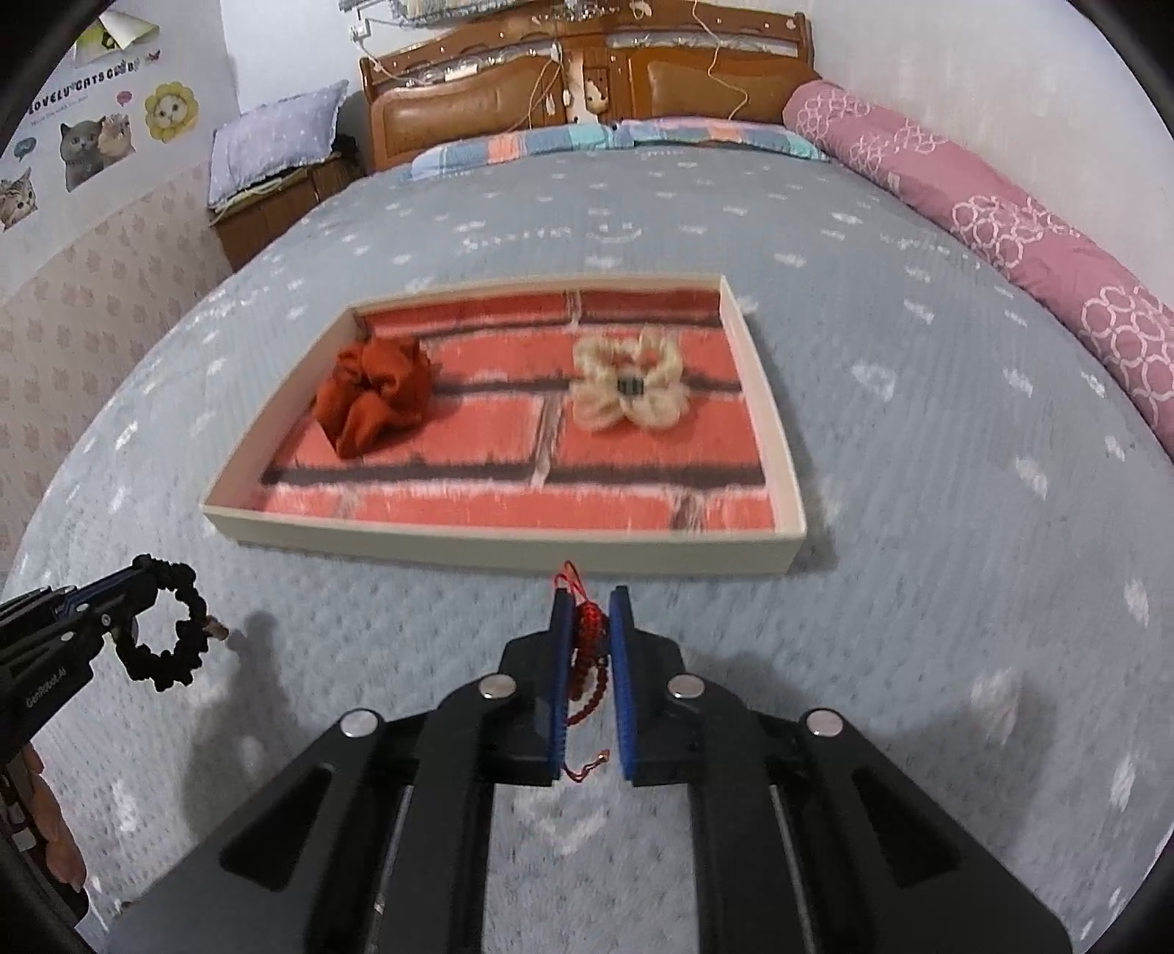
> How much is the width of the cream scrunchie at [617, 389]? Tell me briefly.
For the cream scrunchie at [617, 389], the width is 0.057 m.
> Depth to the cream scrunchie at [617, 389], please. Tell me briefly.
The distance from the camera to the cream scrunchie at [617, 389] is 0.251 m.
